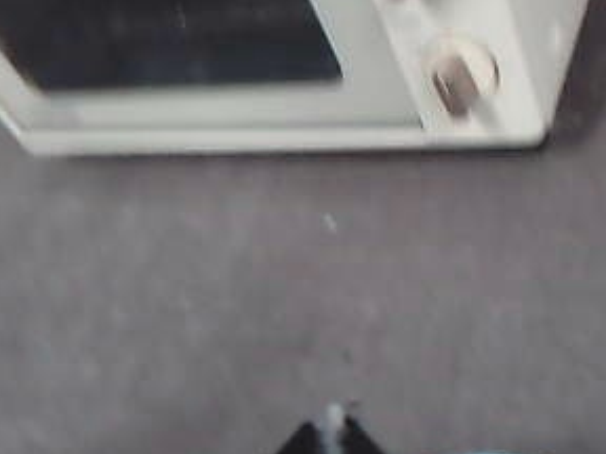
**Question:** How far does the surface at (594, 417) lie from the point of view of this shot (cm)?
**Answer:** 39.9 cm

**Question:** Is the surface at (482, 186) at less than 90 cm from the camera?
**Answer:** yes

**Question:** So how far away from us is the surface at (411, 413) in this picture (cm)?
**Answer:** 43.4 cm

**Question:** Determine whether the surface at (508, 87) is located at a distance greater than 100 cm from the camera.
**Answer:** no

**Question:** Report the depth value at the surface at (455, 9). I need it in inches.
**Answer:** 16.8 in

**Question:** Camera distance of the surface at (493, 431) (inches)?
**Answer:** 16.2 in

